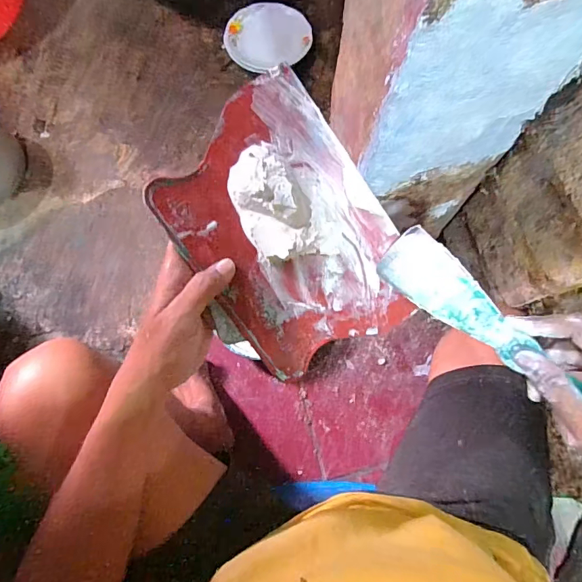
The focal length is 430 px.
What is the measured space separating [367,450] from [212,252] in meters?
0.587

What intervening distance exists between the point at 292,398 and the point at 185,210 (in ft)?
1.850

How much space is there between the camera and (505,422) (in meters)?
0.539

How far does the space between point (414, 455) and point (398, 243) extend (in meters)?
0.324

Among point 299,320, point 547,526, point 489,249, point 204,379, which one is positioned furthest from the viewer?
point 204,379

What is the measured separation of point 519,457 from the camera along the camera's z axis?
529 mm

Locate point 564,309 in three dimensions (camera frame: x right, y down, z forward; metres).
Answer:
(0.364, 0.024, 0.588)

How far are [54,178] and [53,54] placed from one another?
0.363 meters

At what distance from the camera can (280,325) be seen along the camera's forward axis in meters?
0.329

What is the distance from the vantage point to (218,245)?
0.313m

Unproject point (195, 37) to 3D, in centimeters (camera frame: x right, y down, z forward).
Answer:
(-25.2, -66.7, 111.1)

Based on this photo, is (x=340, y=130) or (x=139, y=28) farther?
(x=139, y=28)

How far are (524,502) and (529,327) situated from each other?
12.27 inches

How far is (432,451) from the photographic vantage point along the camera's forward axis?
53.9cm

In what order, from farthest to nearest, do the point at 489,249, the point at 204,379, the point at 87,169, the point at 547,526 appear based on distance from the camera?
the point at 87,169
the point at 204,379
the point at 489,249
the point at 547,526

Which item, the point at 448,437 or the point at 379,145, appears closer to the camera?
the point at 379,145

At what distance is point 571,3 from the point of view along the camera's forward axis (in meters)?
0.317

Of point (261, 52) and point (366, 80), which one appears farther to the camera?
point (261, 52)

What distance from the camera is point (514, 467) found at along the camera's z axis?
524mm

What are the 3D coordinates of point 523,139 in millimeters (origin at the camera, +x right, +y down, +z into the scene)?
(266, -175, 497)

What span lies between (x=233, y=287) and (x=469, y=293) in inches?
6.95

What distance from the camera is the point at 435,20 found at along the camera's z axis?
0.298 meters

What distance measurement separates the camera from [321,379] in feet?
2.668
